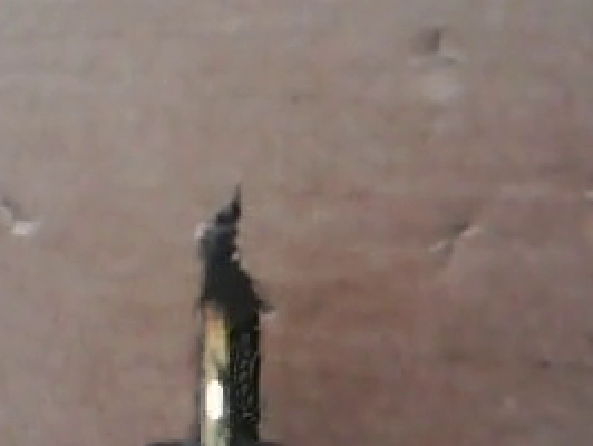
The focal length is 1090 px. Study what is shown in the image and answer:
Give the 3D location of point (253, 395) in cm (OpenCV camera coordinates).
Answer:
(-0.6, 2.3, 14.6)

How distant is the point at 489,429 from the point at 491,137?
36 mm

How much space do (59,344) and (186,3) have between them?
0.051 m

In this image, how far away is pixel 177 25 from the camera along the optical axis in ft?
0.462

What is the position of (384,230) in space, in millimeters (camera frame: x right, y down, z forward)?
(11, 1, 138)

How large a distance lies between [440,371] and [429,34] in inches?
1.63

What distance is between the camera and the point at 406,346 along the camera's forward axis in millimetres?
139

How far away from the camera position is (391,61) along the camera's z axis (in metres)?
0.134

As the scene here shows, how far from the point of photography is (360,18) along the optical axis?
135 mm

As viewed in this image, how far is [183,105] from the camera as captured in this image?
142 millimetres

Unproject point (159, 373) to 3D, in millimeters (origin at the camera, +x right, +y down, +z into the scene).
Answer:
(-19, 21, 149)

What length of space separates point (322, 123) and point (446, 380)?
36 millimetres

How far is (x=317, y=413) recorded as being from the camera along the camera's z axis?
14.4cm

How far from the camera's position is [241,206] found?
14.2cm

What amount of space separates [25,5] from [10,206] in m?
0.028

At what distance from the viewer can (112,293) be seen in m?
0.149

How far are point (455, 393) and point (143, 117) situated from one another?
0.176 ft

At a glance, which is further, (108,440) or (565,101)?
(108,440)

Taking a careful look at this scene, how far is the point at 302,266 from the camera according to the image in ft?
0.464

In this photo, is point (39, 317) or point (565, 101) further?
point (39, 317)
